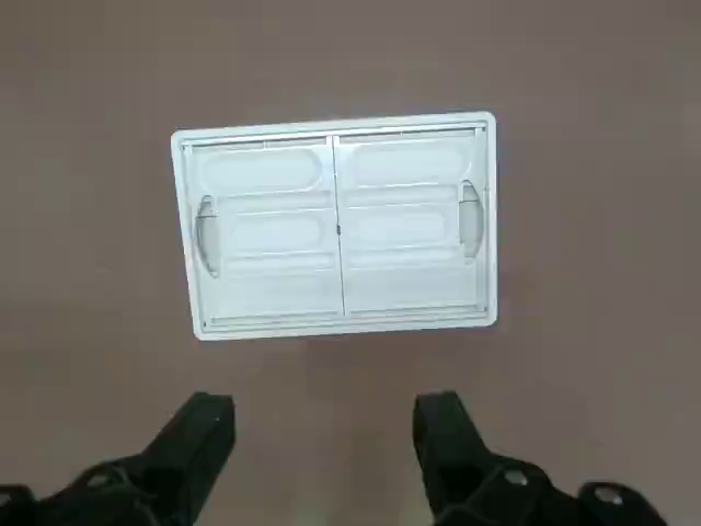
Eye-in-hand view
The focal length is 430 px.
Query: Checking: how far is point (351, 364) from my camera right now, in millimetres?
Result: 622 millimeters or so.
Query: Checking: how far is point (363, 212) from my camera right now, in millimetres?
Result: 566 millimeters or so.
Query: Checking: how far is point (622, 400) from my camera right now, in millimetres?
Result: 626 millimeters or so.
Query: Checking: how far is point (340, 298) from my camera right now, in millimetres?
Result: 584 millimeters or so.
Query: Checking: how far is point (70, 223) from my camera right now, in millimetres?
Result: 599 millimeters or so.
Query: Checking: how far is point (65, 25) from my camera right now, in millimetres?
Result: 557 millimeters or so.
